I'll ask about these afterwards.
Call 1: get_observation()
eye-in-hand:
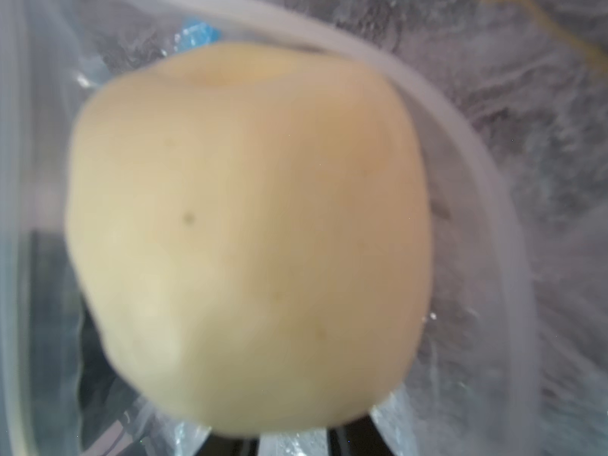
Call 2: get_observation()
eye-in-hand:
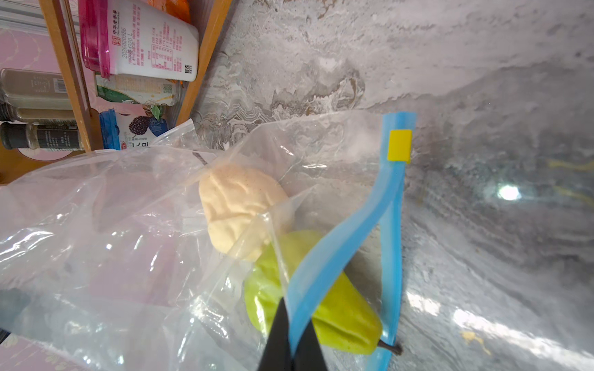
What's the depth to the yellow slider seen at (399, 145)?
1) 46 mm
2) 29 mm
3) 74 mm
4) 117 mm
4
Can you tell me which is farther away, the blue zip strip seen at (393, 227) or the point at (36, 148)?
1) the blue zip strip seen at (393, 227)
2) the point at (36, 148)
2
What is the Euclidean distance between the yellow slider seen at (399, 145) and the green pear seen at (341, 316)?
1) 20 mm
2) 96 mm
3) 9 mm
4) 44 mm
2
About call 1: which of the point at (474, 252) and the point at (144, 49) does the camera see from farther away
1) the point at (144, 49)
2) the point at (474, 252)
1
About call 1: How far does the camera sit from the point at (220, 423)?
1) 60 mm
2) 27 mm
1
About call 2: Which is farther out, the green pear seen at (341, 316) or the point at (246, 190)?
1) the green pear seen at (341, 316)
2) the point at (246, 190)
2
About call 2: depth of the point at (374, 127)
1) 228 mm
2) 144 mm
2
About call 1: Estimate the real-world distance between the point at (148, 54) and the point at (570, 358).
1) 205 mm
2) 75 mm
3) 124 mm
1
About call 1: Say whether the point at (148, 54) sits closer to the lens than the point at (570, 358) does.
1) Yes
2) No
2
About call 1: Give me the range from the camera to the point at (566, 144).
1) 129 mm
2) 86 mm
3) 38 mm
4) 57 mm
4
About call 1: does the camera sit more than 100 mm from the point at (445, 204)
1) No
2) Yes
1
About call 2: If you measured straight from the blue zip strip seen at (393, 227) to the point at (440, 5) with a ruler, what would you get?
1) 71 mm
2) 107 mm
2
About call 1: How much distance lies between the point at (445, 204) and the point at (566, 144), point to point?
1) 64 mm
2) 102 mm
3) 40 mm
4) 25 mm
4
